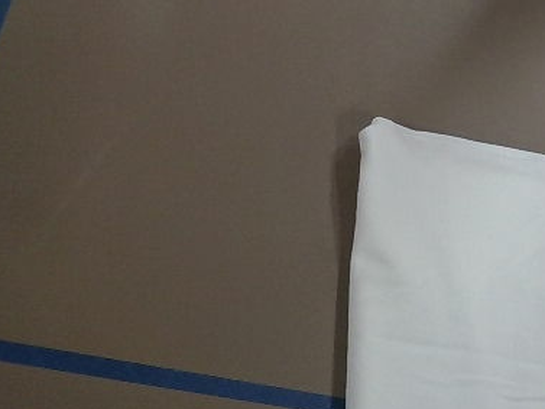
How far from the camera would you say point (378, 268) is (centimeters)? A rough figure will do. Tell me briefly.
Looking through the camera, point (378, 268) is about 41 cm away.
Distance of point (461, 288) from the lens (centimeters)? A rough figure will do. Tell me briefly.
Measured from the camera, point (461, 288) is 42 cm away.
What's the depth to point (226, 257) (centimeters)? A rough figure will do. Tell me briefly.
The distance from the camera to point (226, 257) is 39 cm.
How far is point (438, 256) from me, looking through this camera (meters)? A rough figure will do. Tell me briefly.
Point (438, 256) is at a depth of 0.42 m.
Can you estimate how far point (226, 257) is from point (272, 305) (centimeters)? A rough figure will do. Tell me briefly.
The segment joining point (272, 305) and point (226, 257) has a length of 4 cm.
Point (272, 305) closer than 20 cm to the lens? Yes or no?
No.
